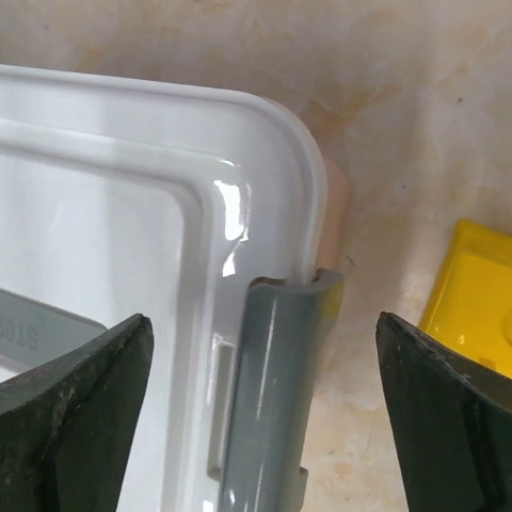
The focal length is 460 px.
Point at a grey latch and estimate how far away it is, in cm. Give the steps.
Pixel: (290, 314)
Edge pixels: (236, 385), (312, 397)
Span in pixels = sqrt((312 - 236)**2 + (397 - 385)**2) = 77 px
Physical span ~ 2.5 cm
Depth = focal length * physical span / span in pixels = 460 * 2.5 / 77 = 14.9 cm
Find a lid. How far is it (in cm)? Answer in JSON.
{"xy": [61, 202], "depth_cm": 17.0}
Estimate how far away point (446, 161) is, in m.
0.260
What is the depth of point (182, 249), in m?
0.152
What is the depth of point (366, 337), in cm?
29.9
